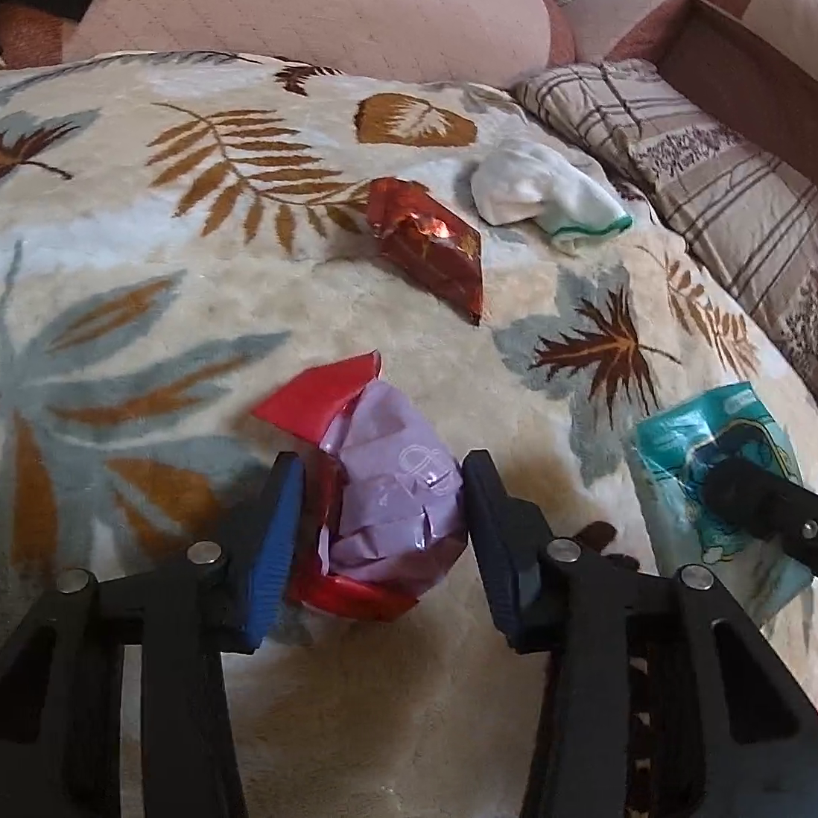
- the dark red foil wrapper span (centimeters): 7.0
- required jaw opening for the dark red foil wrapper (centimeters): 3.7
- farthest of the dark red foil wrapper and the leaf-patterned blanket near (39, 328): dark red foil wrapper
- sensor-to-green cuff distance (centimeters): 26.4
